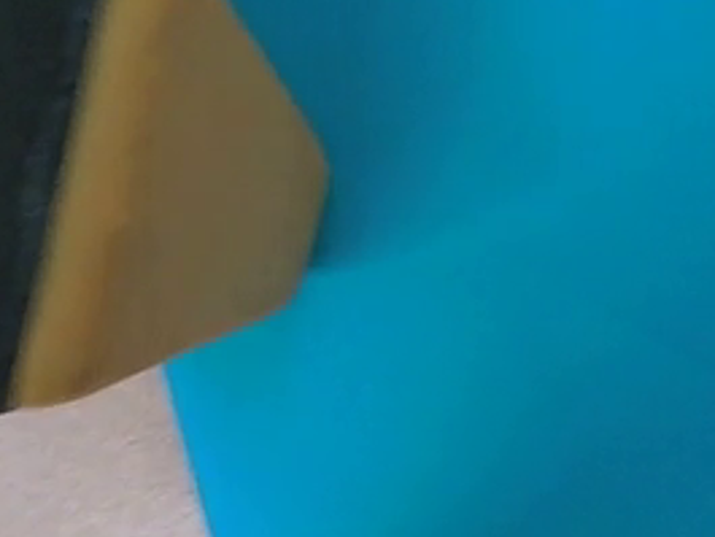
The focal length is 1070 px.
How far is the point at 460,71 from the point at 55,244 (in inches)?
1.84

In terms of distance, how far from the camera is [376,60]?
0.352ft

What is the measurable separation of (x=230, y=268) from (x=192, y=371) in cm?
2.9

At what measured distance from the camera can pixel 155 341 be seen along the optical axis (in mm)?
83

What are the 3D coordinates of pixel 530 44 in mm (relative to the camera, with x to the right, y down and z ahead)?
(15, -20, 101)

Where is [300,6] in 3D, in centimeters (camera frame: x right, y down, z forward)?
(-0.6, -2.6, 11.1)

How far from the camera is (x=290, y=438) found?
113 mm

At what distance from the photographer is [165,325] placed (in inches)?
3.30

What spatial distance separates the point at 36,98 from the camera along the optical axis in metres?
0.070

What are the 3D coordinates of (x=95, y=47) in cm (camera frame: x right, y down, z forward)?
(-1.8, -1.5, 7.1)

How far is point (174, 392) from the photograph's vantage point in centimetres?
11.9

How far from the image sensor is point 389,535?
10.8 cm

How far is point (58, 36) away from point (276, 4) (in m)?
0.045

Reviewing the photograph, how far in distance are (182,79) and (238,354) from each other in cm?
4.5

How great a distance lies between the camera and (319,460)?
111 millimetres

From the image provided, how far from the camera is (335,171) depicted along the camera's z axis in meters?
0.109

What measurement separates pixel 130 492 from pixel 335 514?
0.089 ft
